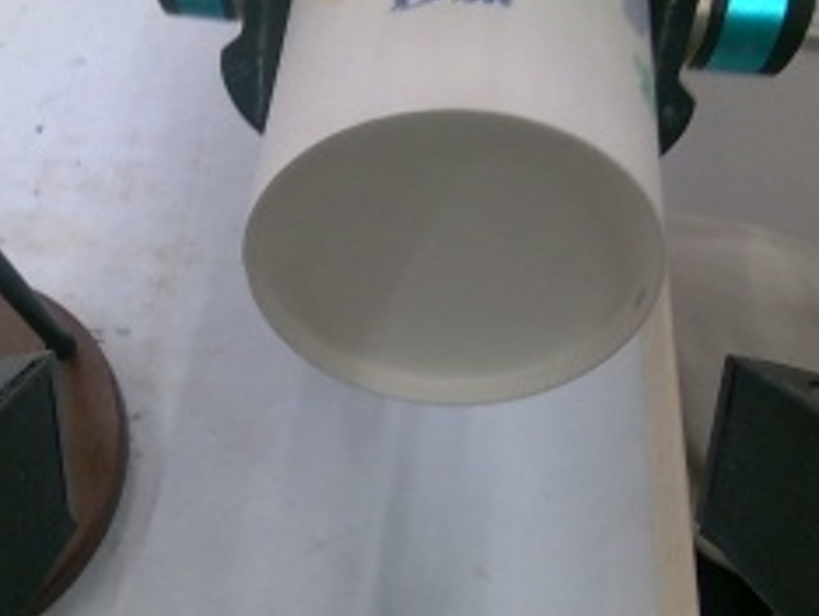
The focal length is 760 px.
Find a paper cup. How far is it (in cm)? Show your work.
Position in the image: (456, 257)
Edge pixels: (257, 182), (656, 182)
Size in the image = 656 - 257 = 399 px
Real size: about 4.7 cm
Depth = focal length * real size / size in the image = 760 * 4.7 / 399 = 9.0 cm
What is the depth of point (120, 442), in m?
0.203
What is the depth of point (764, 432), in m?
0.092
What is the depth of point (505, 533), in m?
0.202
